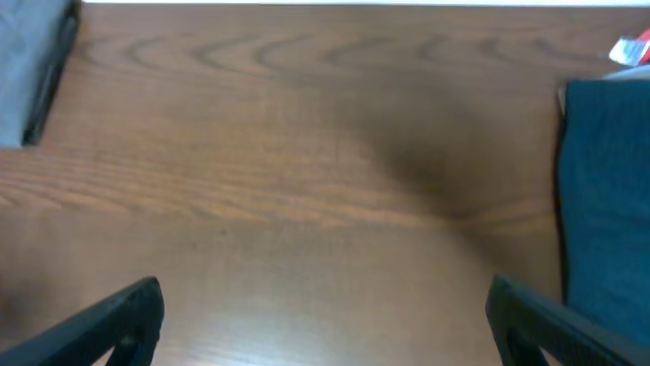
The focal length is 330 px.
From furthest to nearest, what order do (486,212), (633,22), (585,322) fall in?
(633,22)
(486,212)
(585,322)

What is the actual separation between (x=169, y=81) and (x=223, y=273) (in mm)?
293

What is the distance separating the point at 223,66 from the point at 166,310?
338 millimetres

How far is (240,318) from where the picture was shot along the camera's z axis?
371 mm

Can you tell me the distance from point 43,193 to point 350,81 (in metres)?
0.44

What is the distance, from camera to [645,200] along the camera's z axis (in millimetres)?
374

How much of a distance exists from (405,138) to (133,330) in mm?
398

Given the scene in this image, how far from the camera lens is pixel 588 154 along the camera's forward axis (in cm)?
39.3

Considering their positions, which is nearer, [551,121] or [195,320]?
[195,320]

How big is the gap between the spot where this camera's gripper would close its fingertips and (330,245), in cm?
30.2

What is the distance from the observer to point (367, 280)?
0.38 m

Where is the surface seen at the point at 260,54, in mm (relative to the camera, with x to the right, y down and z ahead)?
(-92, -189, 490)

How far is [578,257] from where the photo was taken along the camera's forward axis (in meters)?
0.36

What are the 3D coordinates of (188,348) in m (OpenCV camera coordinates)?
(-0.148, 0.185, 0.363)

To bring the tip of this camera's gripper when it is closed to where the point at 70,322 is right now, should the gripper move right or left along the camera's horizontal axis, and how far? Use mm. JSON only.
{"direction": "left", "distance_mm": 51}

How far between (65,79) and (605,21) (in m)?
0.81

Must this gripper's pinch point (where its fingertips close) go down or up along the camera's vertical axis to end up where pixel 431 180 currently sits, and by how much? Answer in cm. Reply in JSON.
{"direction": "up", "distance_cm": 3.6}

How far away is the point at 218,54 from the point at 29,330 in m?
0.42

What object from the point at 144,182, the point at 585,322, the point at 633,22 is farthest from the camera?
the point at 633,22

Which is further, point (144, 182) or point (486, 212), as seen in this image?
point (144, 182)

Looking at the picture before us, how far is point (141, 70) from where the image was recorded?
0.49m

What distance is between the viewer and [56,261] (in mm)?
401

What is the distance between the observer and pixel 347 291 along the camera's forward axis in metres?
0.38

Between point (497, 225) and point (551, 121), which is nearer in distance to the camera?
point (497, 225)

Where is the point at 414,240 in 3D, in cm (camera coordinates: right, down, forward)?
(11.0, 7.0, 39.2)

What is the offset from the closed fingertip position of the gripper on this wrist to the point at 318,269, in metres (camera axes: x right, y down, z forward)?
(-0.004, 0.068, 0.290)

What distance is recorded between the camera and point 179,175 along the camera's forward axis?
432 millimetres
